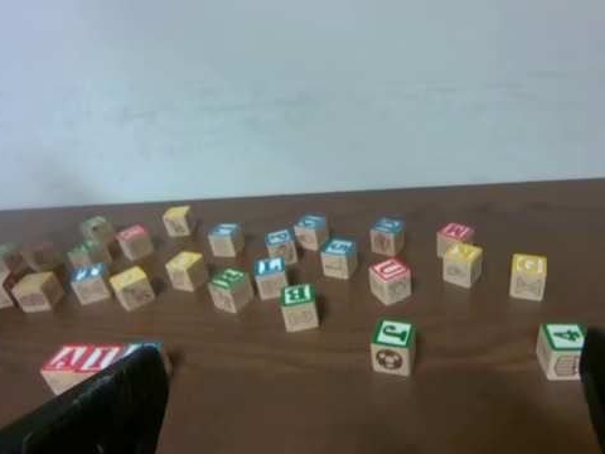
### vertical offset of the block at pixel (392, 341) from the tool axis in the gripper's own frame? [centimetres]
down by 14.2

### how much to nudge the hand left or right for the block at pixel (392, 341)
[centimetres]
right by 2.3

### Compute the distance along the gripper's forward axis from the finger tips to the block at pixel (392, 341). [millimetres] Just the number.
179

